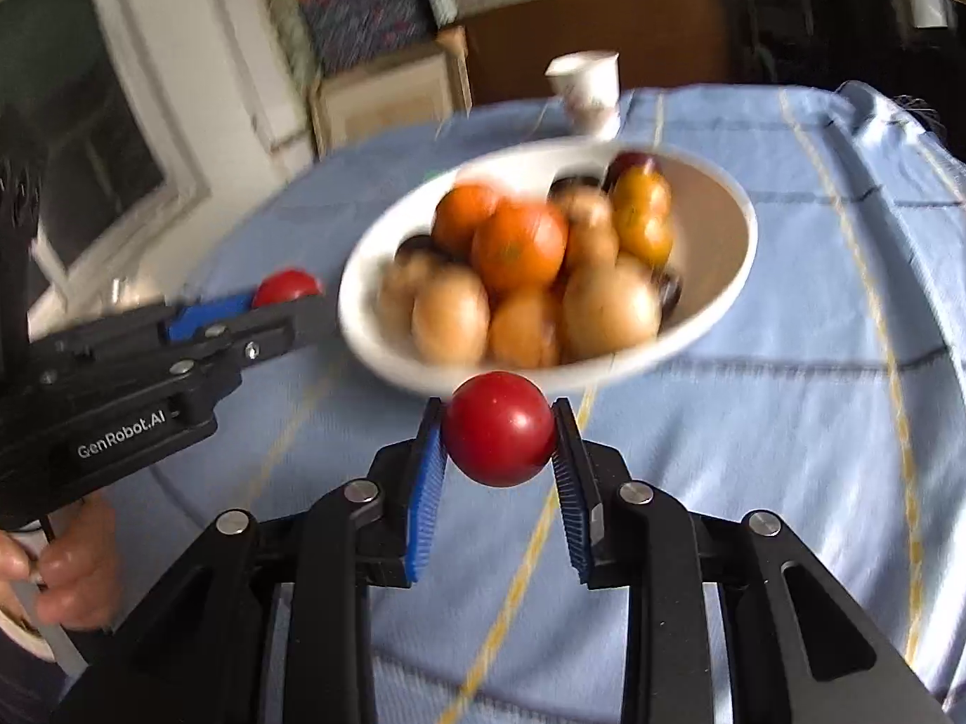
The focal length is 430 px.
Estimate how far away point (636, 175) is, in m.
0.26
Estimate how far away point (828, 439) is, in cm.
14.1
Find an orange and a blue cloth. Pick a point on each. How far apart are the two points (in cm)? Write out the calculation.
Orange: pixel (518, 246), depth ≈ 19.6 cm
Blue cloth: pixel (862, 281), depth ≈ 19.4 cm
Offset across the image ≈ 21.1 cm
Depth offset = 19.6 - 19.4 = 0.2 cm
Distance = √(offset across the image² + depth offset²) = √(21.1² + 0.2²) = 21.1 cm
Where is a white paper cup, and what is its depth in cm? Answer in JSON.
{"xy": [585, 78], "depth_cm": 39.2}
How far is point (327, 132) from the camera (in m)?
1.47
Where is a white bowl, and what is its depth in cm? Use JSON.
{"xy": [714, 214], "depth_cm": 24.4}
